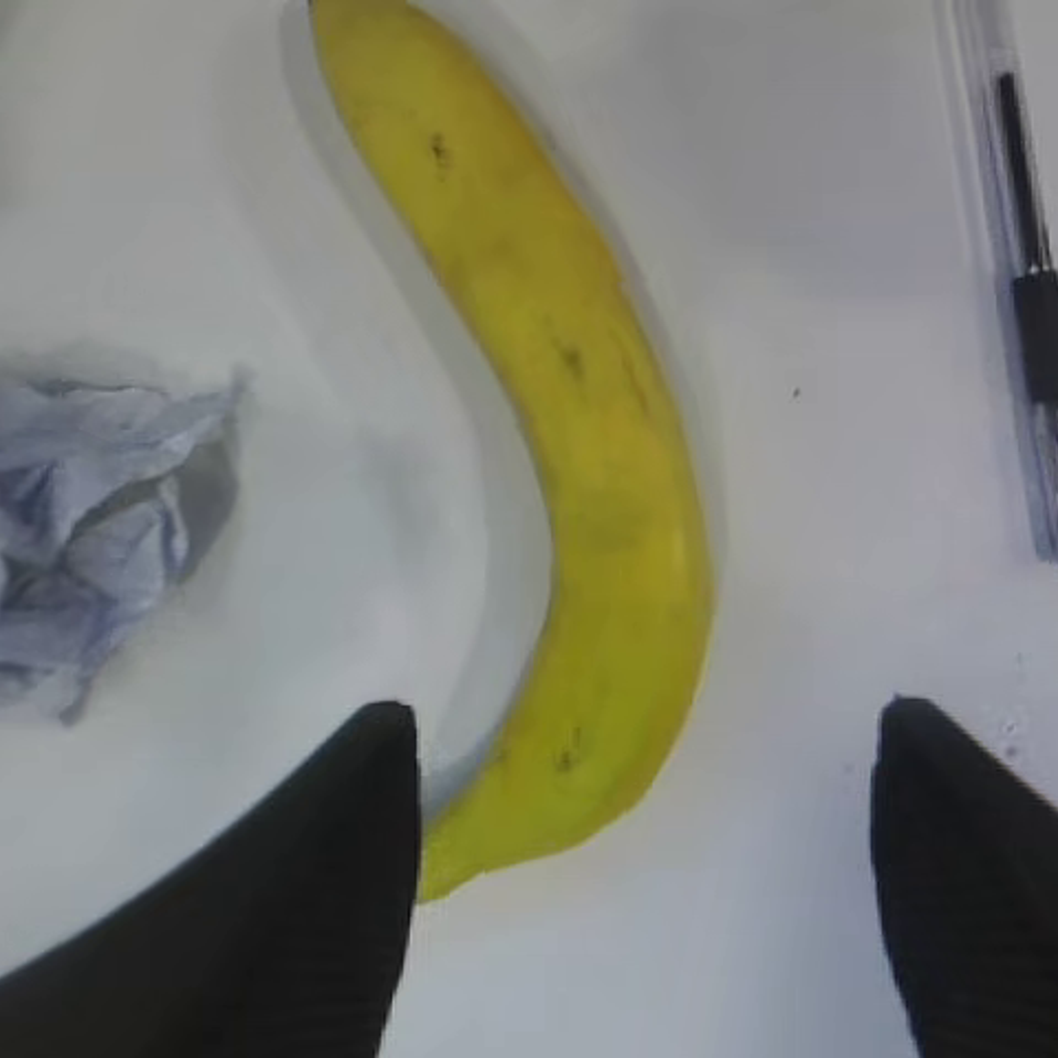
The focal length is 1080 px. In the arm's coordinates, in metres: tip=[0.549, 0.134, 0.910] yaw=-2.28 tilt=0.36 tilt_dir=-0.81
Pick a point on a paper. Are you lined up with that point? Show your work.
Paper: at (54, 530)
Spot straight below the gripper: (624, 646)
Offset right in the picture ≈ -0.112 m
Offset up in the picture ≈ 0.023 m
Picture right, in the arm's axes = (cos(yaw), sin(yaw)) = (cos(-2.28), sin(-2.28)) = (-0.651, -0.759)
Picture up, in the arm's axes = (-sin(yaw), cos(yaw)) = (0.759, -0.651)
Move = offset right × picture right + offset up × picture up = -0.112 × (-0.651, -0.759) + 0.023 × (0.759, -0.651) = (0.090, 0.070) m
New position = tip + move = (0.549, 0.134) + (0.090, 0.070) = (0.639, 0.204) m
Distance to move = √(0.090² + 0.070²) = 0.114 m
Lined up (within 0.02 m)? 0.114 ≥ 0.02, so no
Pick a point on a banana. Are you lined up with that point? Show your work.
Banana: at (583, 422)
Spot straight below the gripper: (624, 646)
Offset right in the picture ≈ -0.008 m
Offset up in the picture ≈ 0.045 m
Picture right, in the arm's axes = (cos(yaw), sin(yaw)) = (cos(-2.28), sin(-2.28)) = (-0.651, -0.759)
Picture up, in the arm's axes = (-sin(yaw), cos(yaw)) = (0.759, -0.651)
Move = offset right × picture right + offset up × picture up = -0.008 × (-0.651, -0.759) + 0.045 × (0.759, -0.651) = (0.039, -0.023) m
New position = tip + move = (0.549, 0.134) + (0.039, -0.023) = (0.588, 0.111) m
Distance to move = √(0.039² + (-0.023)²) = 0.045 m
Lined up (within 0.02 m)? 0.045 ≥ 0.02, so no
